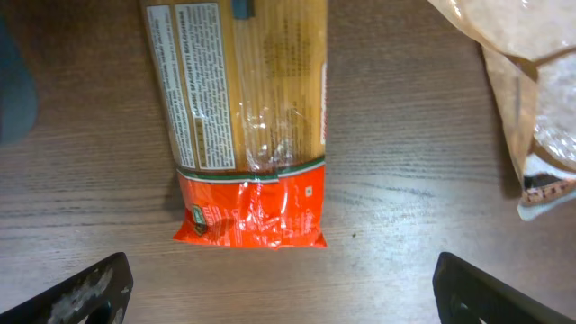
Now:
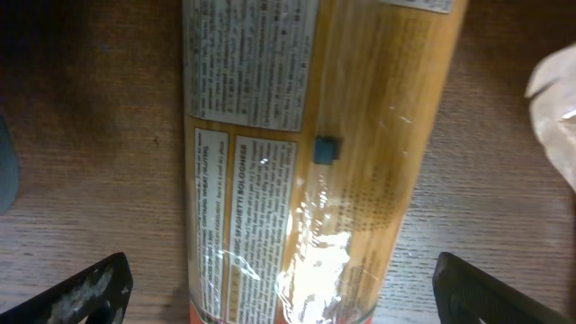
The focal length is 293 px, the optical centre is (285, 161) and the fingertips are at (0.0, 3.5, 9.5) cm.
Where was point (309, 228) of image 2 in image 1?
[244, 76]
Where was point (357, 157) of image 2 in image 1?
[268, 12]
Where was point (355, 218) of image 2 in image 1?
[278, 65]
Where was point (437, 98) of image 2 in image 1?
out of view
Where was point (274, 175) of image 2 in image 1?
[207, 33]
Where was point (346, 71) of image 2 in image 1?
out of view
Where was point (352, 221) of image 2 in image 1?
[277, 68]
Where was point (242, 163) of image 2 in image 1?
[183, 26]
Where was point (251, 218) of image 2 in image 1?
[199, 72]
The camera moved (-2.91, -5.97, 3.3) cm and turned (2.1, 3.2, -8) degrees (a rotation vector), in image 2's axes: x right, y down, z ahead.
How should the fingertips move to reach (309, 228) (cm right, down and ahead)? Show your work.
Match in image 1: (244, 76)
Lens distortion: small
Without the rotation = (244, 76) rotated by (-2.1, -3.2, 8) degrees = (239, 81)
Shift in y = 81 − 228 = -147 px
Pixels from centre = 81 − 161 = -80 px
Depth = (focal length × move down − pixels from centre × move ahead) / shift = (293 × (-5.97) − (-80) × 3.3) / (-147) = (-1749.21 − (-264)) / (-147) = -1485.21 / (-147) = 10.1 cm
Right of the camera = (x − centre x) × depth / focal length = (309 − 285) × 10.1 / 293 = 0.8 cm
Down from the camera = (y − centre y) × depth / focal length = (228 − 161) × 10.1 / 293 = 2.3 cm
From the fingertips = (right, down, depth) − fingertips = (0.8, 2.3, 10.1) − (0.0, 3.5, 9.5) = (0.8, -1.2, 0.6) cm
Would the fingertips close on that exact spot? maybe
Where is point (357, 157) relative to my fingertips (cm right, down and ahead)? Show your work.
Match in image 1: (268, 12)
Lens distortion: small
Without the rotation = (268, 12) rotated by (-2.1, -3.2, 8) degrees = (272, 23)
Shift in y = 23 − 157 = -134 px
Pixels from centre = 23 − 161 = -138 px
Depth = (focal length × move down − pixels from centre × move ahead) / shift = (293 × (-5.97) − (-138) × 3.3) / (-134) = (-1749.21 − (-455.4)) / (-134) = -1293.81 / (-134) = 9.7 cm
Right of the camera = (x − centre x) × depth / focal length = (357 − 285) × 9.7 / 293 = 2.4 cm
Down from the camera = (y − centre y) × depth / focal length = (157 − 161) × 9.7 / 293 = -0.1 cm
From the fingertips = (right, down, depth) − fingertips = (2.4, -0.1, 9.7) − (0.0, 3.5, 9.5) = (2.4, -3.6, 0.2) cm
Would the fingertips close on that exact spot? no
